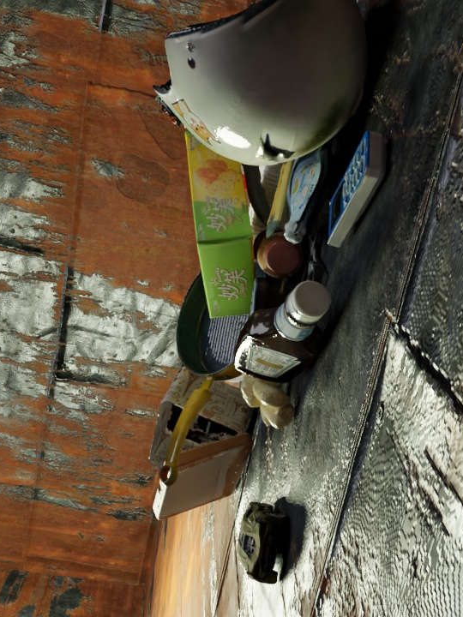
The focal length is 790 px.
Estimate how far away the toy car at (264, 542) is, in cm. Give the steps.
Edges: (271, 504), (258, 581)
Real size ≈ 8.4 cm
Size in pixels = sqrt((271 - 258)^2 + (581 - 504)^2) = 78 px
Depth = focal length * real size / size in pixels = 790 * 8.4 / 78 = 85.1 cm
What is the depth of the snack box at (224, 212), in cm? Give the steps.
Edges: (189, 132), (210, 317)
Real size ≈ 24.7 cm
Size in pixels = sqrt((210 - 189)^2 + (317 - 132)^2) = 186 px
Depth = focal length * real size / size in pixels = 790 * 24.7 / 186 = 104.9 cm
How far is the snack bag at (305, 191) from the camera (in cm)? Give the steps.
Edges: (322, 149), (291, 242)
Real size ≈ 11.6 cm
Size in pixels = sqrt((322 - 291)^2 + (242 - 149)^2) = 98 px
Depth = focal length * real size / size in pixels = 790 * 11.6 / 98 = 93.5 cm
